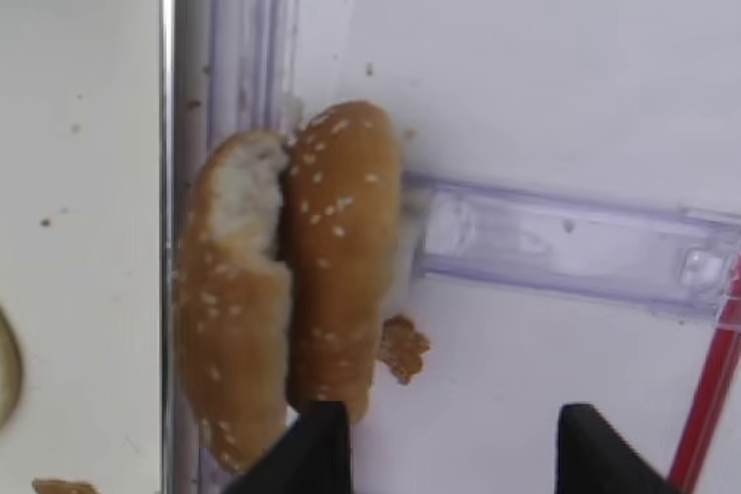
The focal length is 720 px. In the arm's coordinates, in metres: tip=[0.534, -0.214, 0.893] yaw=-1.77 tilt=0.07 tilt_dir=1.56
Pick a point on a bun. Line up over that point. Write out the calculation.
Bun: pixel (343, 176)
Where the gripper would land: (479, 216)
Gap right in the picture ≈ -0.029 m
Gap up in the picture ≈ 0.032 m
Picture right, in the arm's axes = (cos(yaw), sin(yaw)) = (cos(-1.77), sin(-1.77)) = (-0.198, -0.980)
Picture up, in the arm's axes = (-sin(yaw), cos(yaw)) = (0.980, -0.198)
Move = gap right * picture right + gap up * picture up = -0.029 * (-0.198, -0.980) + 0.032 * (0.980, -0.198) = (0.037, 0.022) m
Target = tip + move = (0.534, -0.214) + (0.037, 0.022) = (0.571, -0.192) m
Length of the move = sqrt(0.037^2 + 0.022^2) = 0.043 m
Lined up before moving (within 0.02 m)? 0.043 >= 0.02, so no
